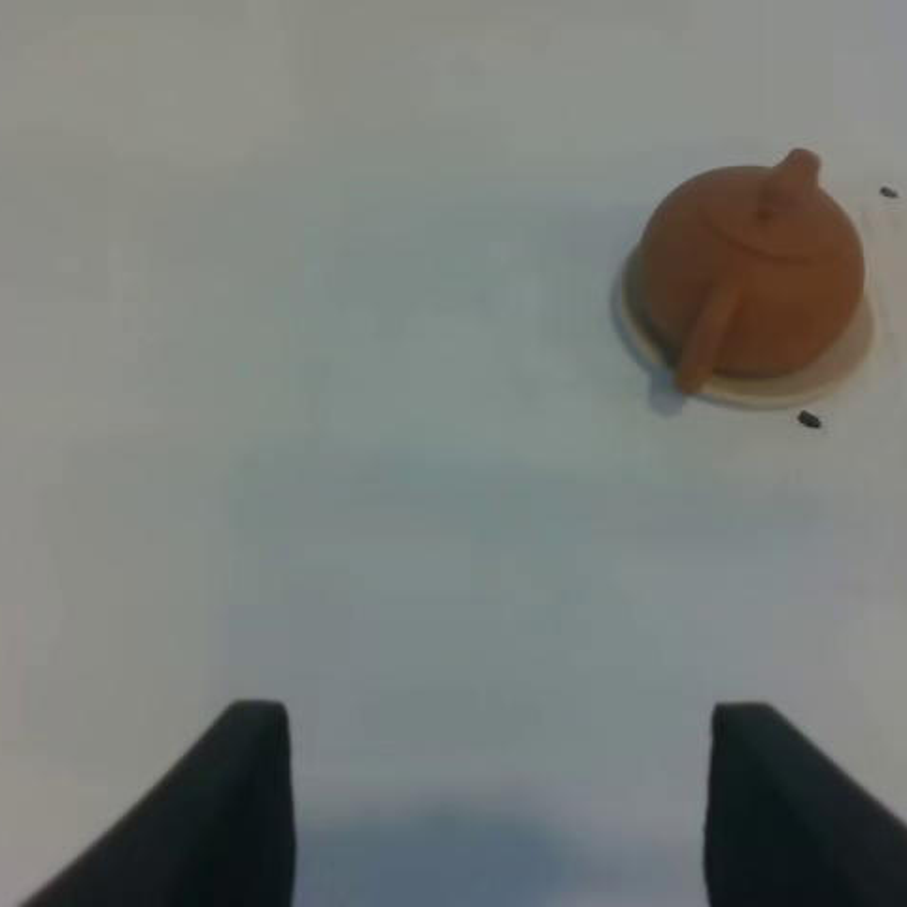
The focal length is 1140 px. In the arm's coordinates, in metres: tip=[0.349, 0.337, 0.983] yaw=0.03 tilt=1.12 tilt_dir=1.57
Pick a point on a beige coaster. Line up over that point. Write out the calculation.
Beige coaster: at (834, 361)
Spot straight below the gripper: below the image
Offset right in the image ≈ 0.158 m
Offset up in the image ≈ 0.282 m
Image right, in the arm's axes = (cos(yaw), sin(yaw)) = (cos(0.03), sin(0.03)) = (1.000, 0.030)
Image up, in the arm's axes = (-sin(yaw), cos(yaw)) = (-0.030, 1.000)
Move = offset right × image right + offset up × image up = 0.158 × (1.000, 0.030) + 0.282 × (-0.030, 1.000) = (0.150, 0.287) m
Target = tip + move = (0.349, 0.337) + (0.150, 0.287) = (0.499, 0.624) m
Length of the move = √(0.150² + 0.287²) = 0.324 m
Lined up before moving (within 0.02 m)? 0.324 ≥ 0.02, so no
